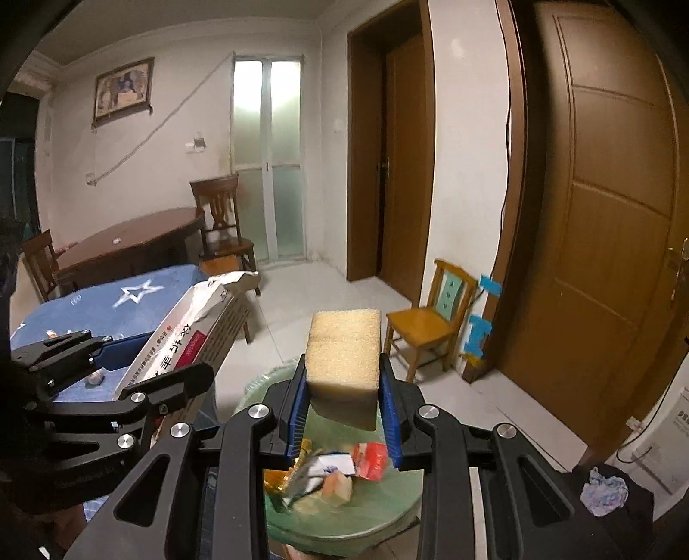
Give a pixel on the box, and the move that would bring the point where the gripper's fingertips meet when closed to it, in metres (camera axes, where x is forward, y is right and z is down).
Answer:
(194,336), offset (0.011, -0.091, -0.010)

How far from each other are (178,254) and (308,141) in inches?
60.45

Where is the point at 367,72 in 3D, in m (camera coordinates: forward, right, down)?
(1.507, 0.191, -1.724)

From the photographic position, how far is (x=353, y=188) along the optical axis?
1930 millimetres

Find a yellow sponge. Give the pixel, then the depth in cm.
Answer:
(345, 353), 10.7 cm

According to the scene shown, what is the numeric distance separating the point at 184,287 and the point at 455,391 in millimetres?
1249

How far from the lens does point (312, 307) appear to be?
1.91 meters

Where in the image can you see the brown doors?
[603, 216]

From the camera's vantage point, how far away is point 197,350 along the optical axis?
0.464 feet

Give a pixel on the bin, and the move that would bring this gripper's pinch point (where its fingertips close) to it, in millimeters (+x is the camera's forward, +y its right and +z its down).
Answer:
[388, 504], offset (88, 49, 197)

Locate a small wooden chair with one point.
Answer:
[431, 323]

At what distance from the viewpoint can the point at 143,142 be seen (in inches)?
56.79

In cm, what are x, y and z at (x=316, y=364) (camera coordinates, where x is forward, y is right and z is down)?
(10.4, -1.1, 2.9)

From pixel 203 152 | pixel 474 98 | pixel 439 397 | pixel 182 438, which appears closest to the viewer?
pixel 182 438

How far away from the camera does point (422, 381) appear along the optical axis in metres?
1.25

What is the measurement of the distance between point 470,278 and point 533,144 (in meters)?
0.66

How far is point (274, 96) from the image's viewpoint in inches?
73.23

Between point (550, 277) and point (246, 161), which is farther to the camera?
point (246, 161)

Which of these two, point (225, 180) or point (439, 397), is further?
point (225, 180)

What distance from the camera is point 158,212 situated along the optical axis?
5.794ft

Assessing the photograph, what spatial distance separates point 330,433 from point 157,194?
90.95 inches

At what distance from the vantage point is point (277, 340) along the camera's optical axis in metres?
1.58
